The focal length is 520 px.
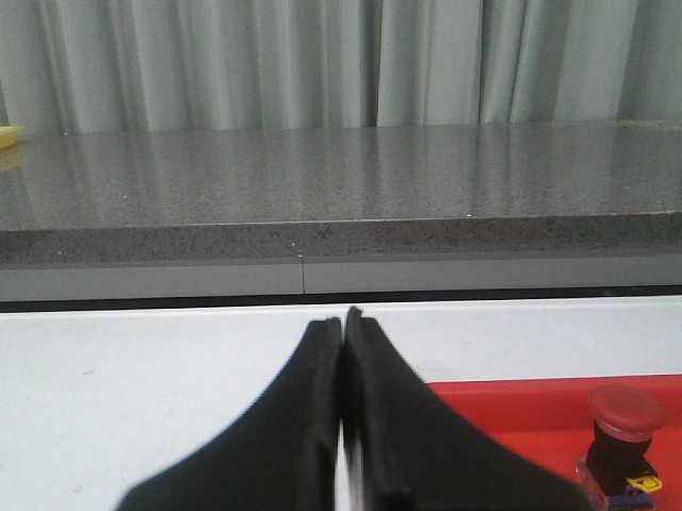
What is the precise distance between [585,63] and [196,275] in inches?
40.86

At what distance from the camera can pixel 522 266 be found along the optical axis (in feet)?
1.874

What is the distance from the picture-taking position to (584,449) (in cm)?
36.3

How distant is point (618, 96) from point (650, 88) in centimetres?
11.0

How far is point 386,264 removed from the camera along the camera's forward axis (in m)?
0.572

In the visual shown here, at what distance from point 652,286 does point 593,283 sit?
0.216ft

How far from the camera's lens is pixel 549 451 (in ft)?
1.188

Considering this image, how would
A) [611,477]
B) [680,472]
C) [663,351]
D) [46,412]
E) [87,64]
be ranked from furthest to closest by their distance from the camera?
[87,64] > [663,351] > [46,412] > [680,472] > [611,477]

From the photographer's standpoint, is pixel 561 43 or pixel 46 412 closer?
pixel 46 412

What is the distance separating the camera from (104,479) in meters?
0.356

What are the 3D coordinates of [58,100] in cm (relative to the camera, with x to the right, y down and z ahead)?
(-63.4, -29.4, 117.7)

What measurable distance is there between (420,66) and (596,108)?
1.380ft

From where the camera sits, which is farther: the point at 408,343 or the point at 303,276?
the point at 303,276

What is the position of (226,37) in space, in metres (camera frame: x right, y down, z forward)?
(-0.242, -0.408, 1.102)

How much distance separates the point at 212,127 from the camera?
3.886 feet

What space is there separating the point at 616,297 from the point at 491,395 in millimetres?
283

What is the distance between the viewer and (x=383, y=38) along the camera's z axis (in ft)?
3.712

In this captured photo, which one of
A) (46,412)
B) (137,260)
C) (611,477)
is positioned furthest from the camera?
(137,260)

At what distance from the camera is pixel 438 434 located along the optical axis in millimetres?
71

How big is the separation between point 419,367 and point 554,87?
0.991 m

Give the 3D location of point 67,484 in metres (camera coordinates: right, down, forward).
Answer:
(-0.184, 0.170, 0.352)

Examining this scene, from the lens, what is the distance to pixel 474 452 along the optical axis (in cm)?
6.7
